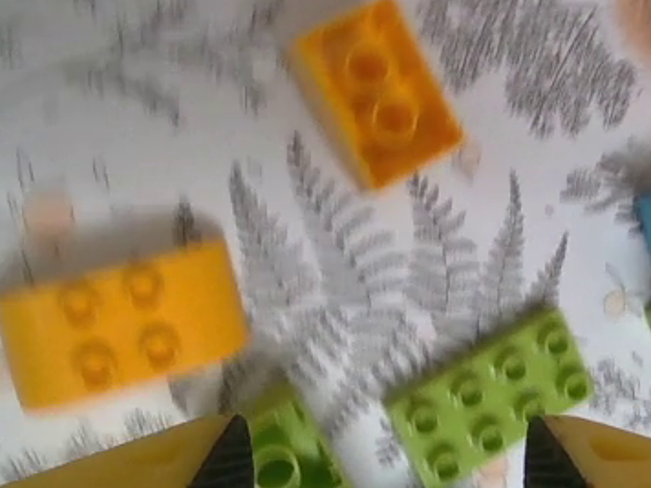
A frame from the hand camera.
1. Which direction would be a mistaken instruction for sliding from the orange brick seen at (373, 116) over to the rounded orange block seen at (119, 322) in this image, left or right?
Right.
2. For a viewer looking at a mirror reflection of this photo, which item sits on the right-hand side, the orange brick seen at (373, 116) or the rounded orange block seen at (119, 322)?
The rounded orange block.
